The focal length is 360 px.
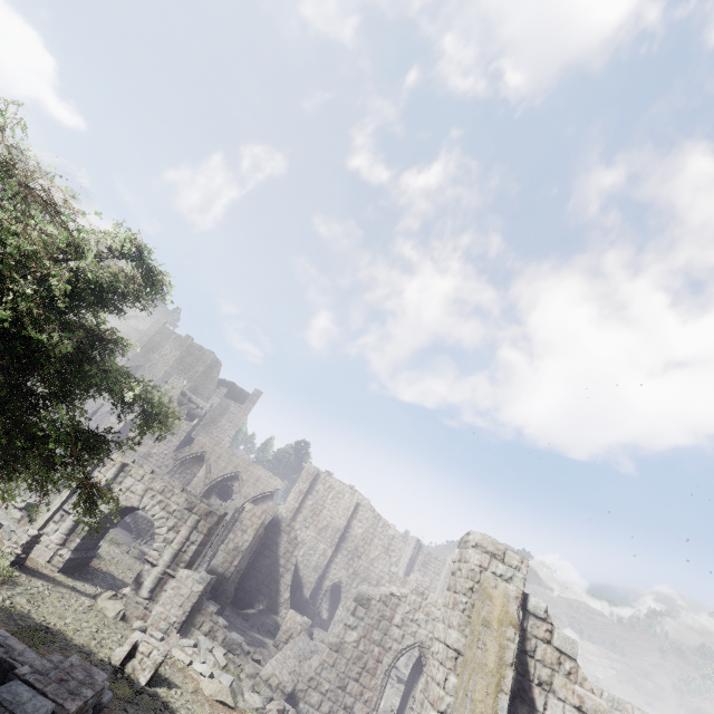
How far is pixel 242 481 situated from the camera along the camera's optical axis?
36000 mm

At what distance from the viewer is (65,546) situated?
15.5 metres

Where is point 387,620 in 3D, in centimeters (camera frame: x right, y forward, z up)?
(134, 1562, -1155)

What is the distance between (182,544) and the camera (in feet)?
53.0

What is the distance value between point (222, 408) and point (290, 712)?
4827cm

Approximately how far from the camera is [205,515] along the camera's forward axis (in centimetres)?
1692

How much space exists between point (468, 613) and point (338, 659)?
32.7 feet

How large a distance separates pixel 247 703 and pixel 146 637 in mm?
4648

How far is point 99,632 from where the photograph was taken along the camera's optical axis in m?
12.4

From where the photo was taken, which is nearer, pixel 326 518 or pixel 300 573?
pixel 300 573

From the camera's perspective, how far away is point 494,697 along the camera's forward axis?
669 cm

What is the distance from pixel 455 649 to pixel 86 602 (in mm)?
14559

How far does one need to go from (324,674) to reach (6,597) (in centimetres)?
1155

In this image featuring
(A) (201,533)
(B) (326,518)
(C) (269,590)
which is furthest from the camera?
(B) (326,518)

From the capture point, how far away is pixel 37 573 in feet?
45.4

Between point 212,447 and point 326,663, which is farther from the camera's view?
point 212,447

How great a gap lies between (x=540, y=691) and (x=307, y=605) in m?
24.1

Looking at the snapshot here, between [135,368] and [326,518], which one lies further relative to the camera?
[135,368]

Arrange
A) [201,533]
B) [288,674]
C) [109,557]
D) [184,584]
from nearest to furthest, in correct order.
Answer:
[288,674]
[184,584]
[201,533]
[109,557]

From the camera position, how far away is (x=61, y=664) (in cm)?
706

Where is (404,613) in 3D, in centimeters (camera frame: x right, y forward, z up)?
(210, 1582, -1135)

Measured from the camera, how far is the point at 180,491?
17.2 meters

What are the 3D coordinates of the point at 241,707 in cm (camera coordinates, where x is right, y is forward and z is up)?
(-409, 1265, -1243)
